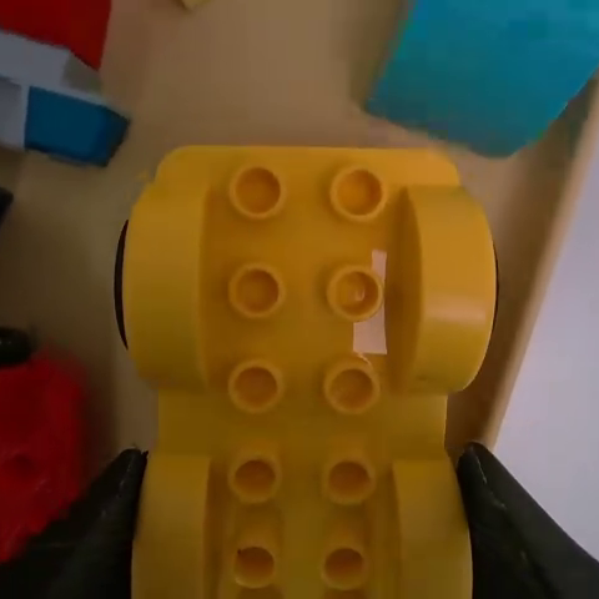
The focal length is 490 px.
Reading the photo left to right like a line of English text, do you come to the light blue block at (481,74) before or after the photo's centre? After.
Splitting the picture with one vertical line so the orange-yellow block at (311,286) and the light blue block at (481,74) land on different sides, which side gets the orange-yellow block at (311,286): left or right? Left.
